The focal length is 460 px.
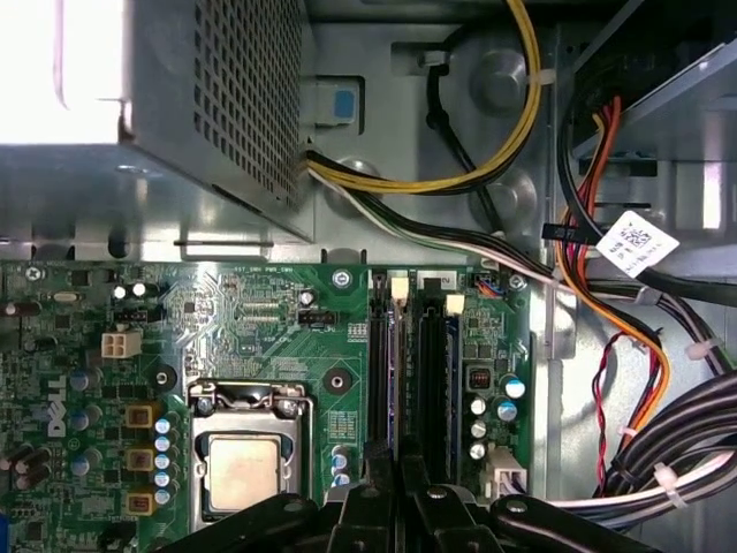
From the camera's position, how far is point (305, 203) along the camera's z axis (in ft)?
0.580

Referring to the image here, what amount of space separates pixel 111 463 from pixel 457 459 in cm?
14.6

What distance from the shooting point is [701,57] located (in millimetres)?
117

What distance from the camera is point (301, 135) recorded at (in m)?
0.166

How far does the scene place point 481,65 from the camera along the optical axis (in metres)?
0.199

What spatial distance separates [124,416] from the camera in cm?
19.3

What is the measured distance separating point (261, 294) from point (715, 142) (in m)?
0.185

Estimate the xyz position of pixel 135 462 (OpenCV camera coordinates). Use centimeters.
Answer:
(-9.6, 7.5, 18.9)

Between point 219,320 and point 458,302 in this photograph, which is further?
point 219,320

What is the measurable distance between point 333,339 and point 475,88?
12.5 cm

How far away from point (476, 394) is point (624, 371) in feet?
0.239

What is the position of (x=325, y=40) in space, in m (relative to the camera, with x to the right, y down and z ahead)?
(-0.018, -0.107, 0.202)

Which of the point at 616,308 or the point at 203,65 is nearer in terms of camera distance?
the point at 203,65

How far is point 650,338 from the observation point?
17.3 centimetres

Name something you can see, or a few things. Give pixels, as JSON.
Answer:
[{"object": "thin dark blue ram stick", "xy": [393, 381]}]

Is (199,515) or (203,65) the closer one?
(203,65)

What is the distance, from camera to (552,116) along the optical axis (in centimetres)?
19.5

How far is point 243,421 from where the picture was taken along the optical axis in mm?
187
